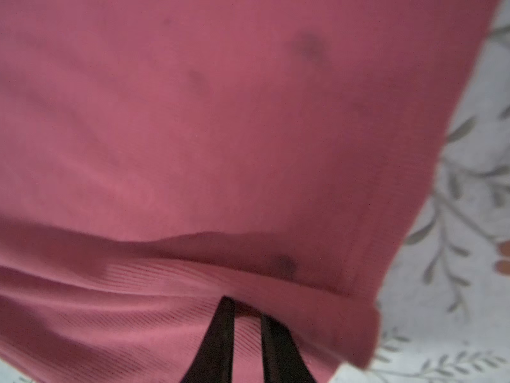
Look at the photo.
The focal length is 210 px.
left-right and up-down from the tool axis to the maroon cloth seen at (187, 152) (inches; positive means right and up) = -0.9, 2.5
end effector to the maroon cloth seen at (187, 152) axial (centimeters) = 1.7
